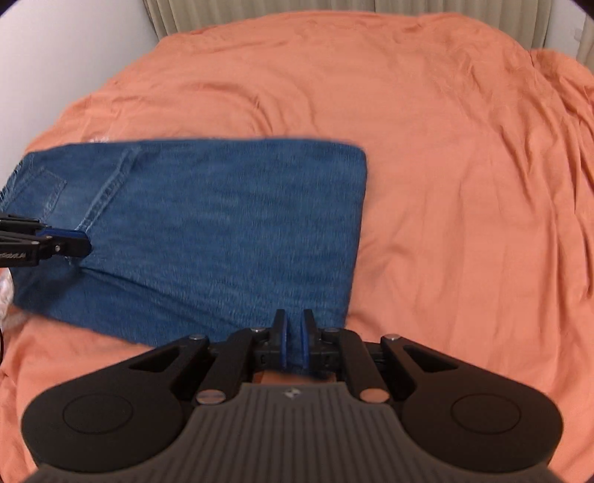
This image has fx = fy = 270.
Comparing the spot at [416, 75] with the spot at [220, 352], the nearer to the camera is the spot at [220, 352].
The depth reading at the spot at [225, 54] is 52.7 cm.
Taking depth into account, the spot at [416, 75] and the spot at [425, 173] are 25.9 cm apart.
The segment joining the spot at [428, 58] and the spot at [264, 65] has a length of 33.4 cm.
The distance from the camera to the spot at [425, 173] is 23.2 cm.
